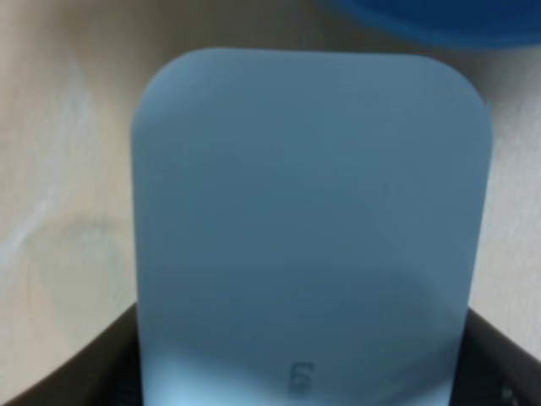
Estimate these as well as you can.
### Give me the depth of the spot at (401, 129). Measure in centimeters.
approximately 8.0 cm

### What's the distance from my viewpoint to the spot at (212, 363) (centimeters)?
approximately 8.9 cm

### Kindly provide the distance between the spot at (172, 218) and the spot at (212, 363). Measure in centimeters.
approximately 2.7 cm

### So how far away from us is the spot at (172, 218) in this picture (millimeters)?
approximately 84 mm

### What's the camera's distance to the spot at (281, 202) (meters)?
approximately 0.083 m

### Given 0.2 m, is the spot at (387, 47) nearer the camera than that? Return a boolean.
true

